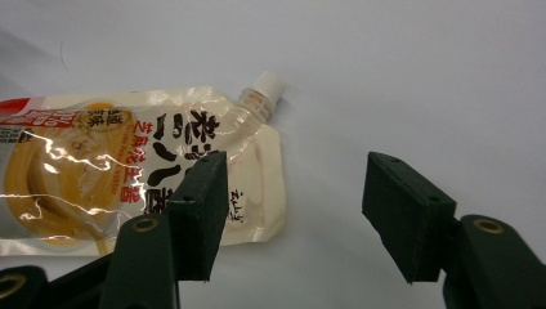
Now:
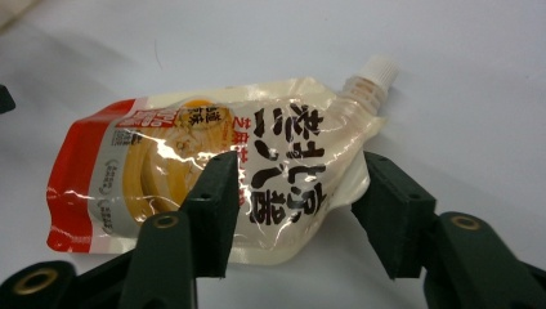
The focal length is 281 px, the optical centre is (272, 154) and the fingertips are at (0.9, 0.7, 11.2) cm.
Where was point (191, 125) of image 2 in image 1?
[90, 126]
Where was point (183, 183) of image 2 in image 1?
[76, 181]
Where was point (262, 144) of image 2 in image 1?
[160, 146]
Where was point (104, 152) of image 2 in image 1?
out of view
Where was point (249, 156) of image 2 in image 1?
[147, 157]
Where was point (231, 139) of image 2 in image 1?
[130, 142]
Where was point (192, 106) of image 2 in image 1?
[94, 108]
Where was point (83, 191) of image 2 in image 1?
out of view
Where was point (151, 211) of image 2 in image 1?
[37, 210]
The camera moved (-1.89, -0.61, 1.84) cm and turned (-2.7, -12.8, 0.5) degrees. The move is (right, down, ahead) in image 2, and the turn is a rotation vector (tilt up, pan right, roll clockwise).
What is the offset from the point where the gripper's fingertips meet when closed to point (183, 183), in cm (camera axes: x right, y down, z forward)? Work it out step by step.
In image 1: (76, 181)
Lens distortion: small, but the point shifts too little to triangulate reliably
Depth: about 12.2 cm
Right of the camera = (x - centre x) * depth / focal length = (183 - 272) * 12.2 / 281 = -3.9 cm
Down from the camera = (y - centre y) * depth / focal length = (183 - 154) * 12.2 / 281 = 1.3 cm
From the fingertips = (right, down, depth) - fingertips = (-3.9, 1.3, 12.2) - (0.9, 0.7, 11.2) = (-4.8, 0.6, 1.0) cm
Between the fingers? maybe
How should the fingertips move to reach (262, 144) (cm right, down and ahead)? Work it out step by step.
In image 1: (160, 146)
Lens distortion: small
Without the rotation = (160, 146) rotated by (2.7, 12.8, -0.5) degrees = (228, 134)
Shift in x = 228 - 262 = -34 px
Pixels from centre = 228 - 272 = -44 px
Depth = (focal length * move right - pixels from centre * move ahead) / shift = (281 * (-1.89) - (-44) * 1.84) / (-34) = (-531.09 - (-80.96)) / (-34) = -450.13 / (-34) = 13.2 cm
Right of the camera = (x - centre x) * depth / focal length = (262 - 272) * 13.2 / 281 = -0.5 cm
Down from the camera = (y - centre y) * depth / focal length = (144 - 154) * 13.2 / 281 = -0.5 cm
From the fingertips = (right, down, depth) - fingertips = (-0.5, -0.5, 13.2) - (0.9, 0.7, 11.2) = (-1.4, -1.2, 2.0) cm
Between the fingers? no
